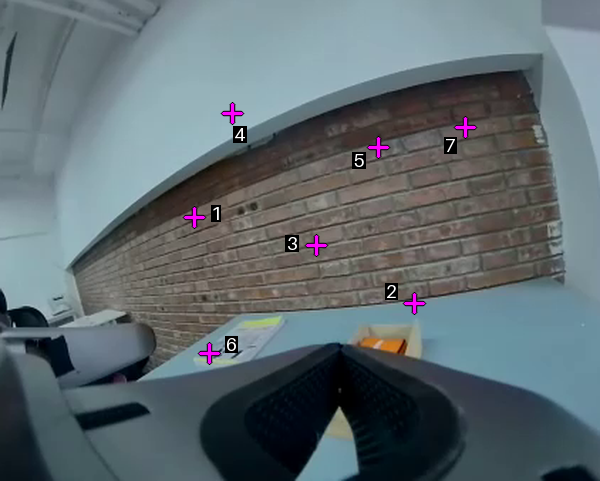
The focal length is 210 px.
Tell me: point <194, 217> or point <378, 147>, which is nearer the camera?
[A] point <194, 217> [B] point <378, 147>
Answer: [B]
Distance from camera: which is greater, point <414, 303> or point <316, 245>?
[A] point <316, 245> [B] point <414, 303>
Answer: [A]
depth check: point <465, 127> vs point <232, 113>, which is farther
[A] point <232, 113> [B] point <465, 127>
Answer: [A]
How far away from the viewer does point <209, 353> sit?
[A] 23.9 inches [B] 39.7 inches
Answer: [A]
